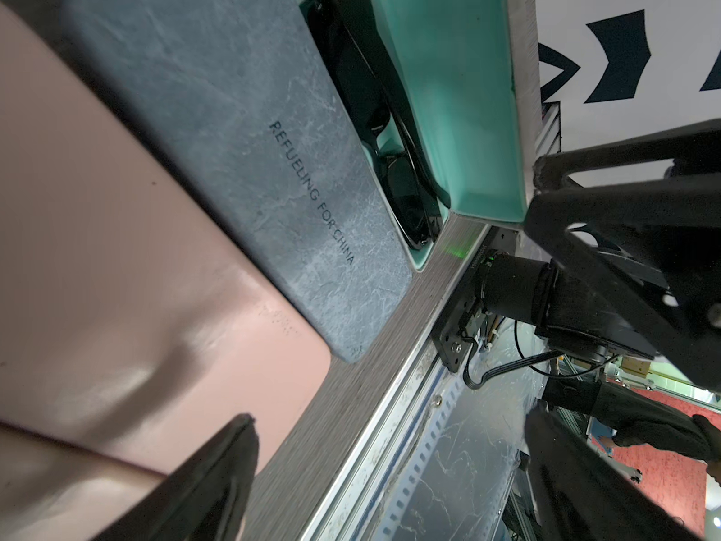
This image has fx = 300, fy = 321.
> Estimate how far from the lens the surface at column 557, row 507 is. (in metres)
It's about 0.078 m away.
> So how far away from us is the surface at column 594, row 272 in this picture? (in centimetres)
About 9.5 cm.
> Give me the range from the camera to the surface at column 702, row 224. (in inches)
2.9 in from the camera.
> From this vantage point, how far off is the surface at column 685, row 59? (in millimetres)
Estimated at 322 mm.
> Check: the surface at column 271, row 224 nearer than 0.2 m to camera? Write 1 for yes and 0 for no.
1
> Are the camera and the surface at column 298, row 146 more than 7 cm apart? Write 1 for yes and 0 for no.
1
